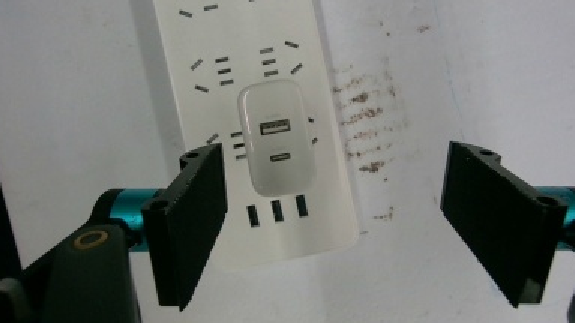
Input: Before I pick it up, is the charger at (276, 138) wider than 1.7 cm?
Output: yep
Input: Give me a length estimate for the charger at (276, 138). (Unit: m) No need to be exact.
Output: 0.06 m
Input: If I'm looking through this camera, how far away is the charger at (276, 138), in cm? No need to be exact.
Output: 18 cm
